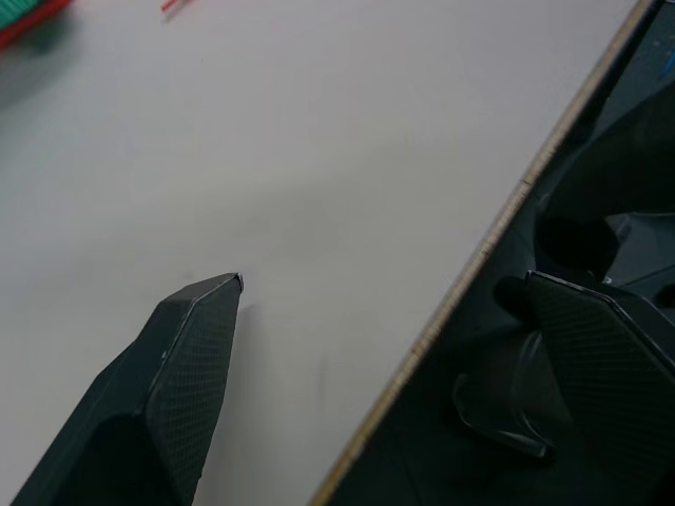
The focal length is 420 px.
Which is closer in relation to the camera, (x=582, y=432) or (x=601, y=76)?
(x=582, y=432)

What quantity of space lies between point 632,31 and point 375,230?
9.9 cm

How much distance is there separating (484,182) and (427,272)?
0.099 feet

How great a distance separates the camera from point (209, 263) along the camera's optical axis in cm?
12.2

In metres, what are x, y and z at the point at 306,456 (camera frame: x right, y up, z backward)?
(-0.007, -0.046, -0.092)

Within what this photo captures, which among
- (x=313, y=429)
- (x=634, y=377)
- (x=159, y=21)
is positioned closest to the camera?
(x=634, y=377)

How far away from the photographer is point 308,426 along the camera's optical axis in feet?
0.313

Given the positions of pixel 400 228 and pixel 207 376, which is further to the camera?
pixel 400 228

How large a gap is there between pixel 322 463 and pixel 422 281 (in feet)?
0.158

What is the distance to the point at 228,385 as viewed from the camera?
0.104 meters

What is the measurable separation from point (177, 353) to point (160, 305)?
0.014 meters

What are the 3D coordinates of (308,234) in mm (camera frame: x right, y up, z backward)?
(-8, 5, -119)

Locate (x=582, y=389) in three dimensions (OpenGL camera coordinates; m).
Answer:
(0.045, -0.025, -0.076)

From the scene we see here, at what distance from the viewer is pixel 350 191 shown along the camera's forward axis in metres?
0.122

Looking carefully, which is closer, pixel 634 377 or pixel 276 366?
pixel 634 377

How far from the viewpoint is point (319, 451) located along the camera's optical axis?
0.303 feet

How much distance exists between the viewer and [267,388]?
0.333ft

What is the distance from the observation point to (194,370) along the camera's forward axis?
70 mm

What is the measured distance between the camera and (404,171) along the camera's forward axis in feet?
0.396

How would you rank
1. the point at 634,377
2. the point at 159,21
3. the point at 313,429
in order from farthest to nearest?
the point at 159,21 → the point at 313,429 → the point at 634,377

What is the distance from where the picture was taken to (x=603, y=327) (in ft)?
0.235

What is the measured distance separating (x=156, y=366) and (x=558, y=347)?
0.254 feet

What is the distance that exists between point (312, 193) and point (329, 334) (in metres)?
0.044
